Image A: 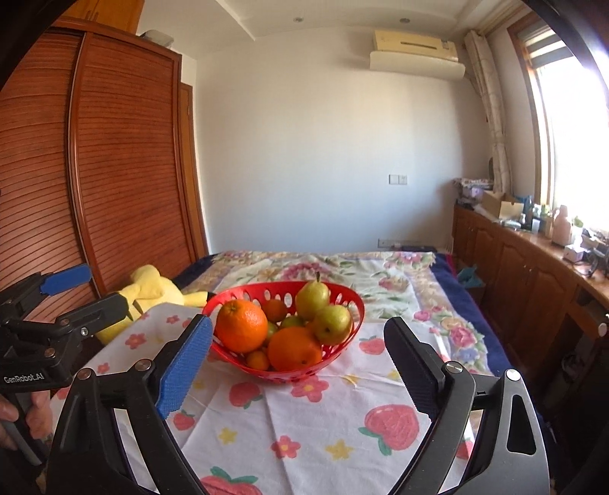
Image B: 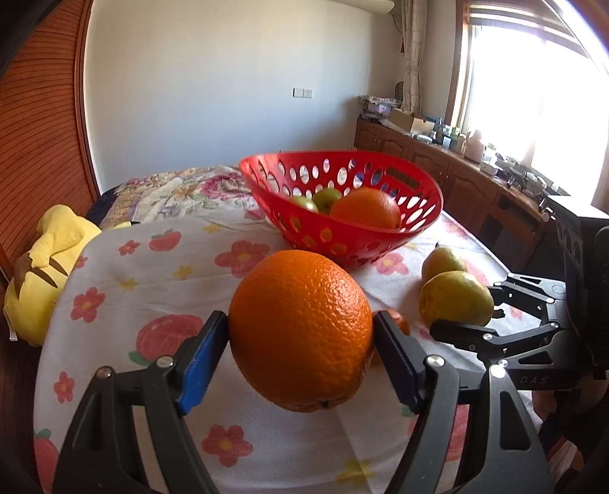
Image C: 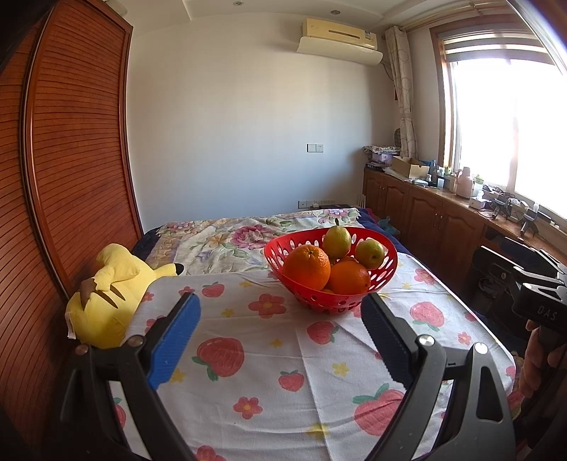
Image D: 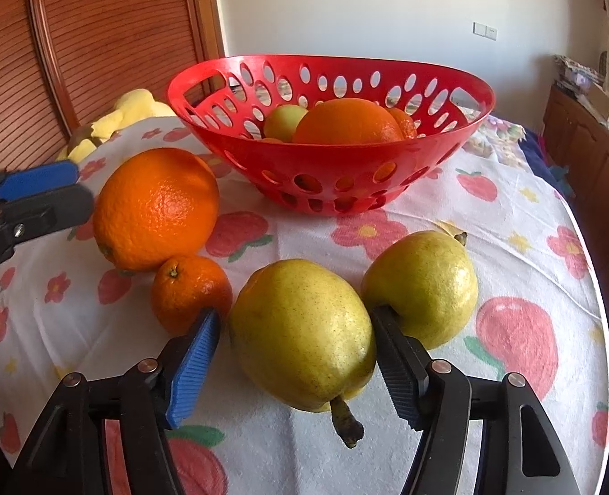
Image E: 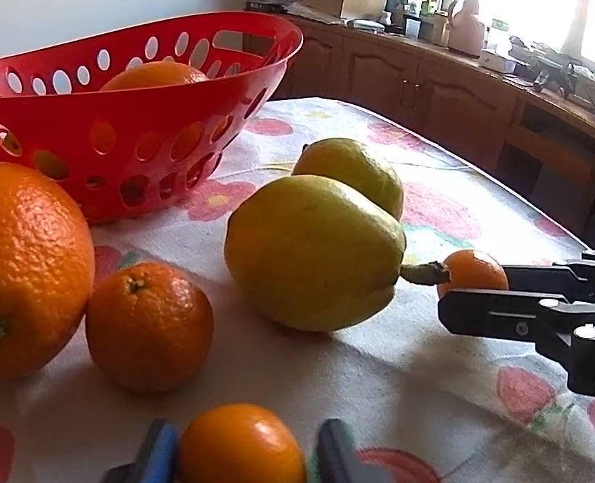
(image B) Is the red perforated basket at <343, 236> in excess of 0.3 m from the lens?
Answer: No.
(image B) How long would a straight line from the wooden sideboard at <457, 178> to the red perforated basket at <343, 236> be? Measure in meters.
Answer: Just about 1.428 m.
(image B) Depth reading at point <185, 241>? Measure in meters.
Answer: About 0.288 m from the camera.
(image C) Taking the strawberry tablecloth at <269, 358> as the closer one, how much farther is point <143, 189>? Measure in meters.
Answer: by 1.644 m
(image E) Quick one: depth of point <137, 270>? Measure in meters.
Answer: Approximately 0.134 m.
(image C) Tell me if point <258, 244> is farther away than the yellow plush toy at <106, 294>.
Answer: Yes.
